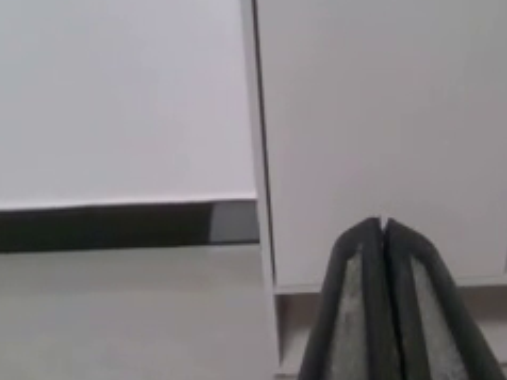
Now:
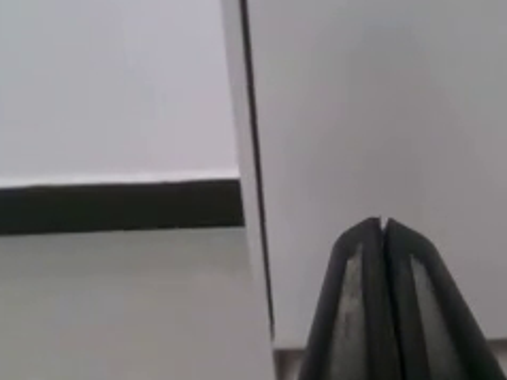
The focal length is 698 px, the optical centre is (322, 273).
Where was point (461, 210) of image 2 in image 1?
[408, 164]
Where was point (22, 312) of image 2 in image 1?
[73, 303]
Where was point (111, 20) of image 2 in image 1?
[157, 69]
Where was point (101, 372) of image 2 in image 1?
[137, 344]
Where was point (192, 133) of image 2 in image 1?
[213, 159]
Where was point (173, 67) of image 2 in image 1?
[201, 105]
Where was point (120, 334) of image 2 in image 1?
[153, 317]
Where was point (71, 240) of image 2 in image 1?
[112, 252]
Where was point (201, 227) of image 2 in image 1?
[218, 241]
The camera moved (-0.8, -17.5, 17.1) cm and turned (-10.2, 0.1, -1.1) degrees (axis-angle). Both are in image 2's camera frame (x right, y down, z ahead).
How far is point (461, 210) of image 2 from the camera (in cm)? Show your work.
In image 1: (408, 164)
Lens distortion: small
Without the rotation = (408, 164) rotated by (10.2, -0.1, 1.1) degrees = (414, 33)
Disparity in y = 33 - 210 = -177 px
Pixels from centre = 33 - 273 = -240 px
Depth = (focal length * move down - pixels from centre * move ahead) / disparity = (698 * (-17.5) - (-240) * 17.1) / (-177) = (-12215 - (-4104)) / (-177) = -8111 / (-177) = 45.8 cm
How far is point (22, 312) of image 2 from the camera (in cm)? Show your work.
In image 1: (73, 303)
Lens distortion: small
Without the rotation = (73, 303) rotated by (10.2, -0.1, 1.1) degrees = (70, 173)
Disparity in y = 173 - 312 = -139 px
Pixels from centre = 173 - 273 = -100 px
Depth = (focal length * move down - pixels from centre * move ahead) / disparity = (698 * (-17.5) - (-100) * 17.1) / (-139) = (-12215 - (-1710)) / (-139) = -10505 / (-139) = 75.6 cm
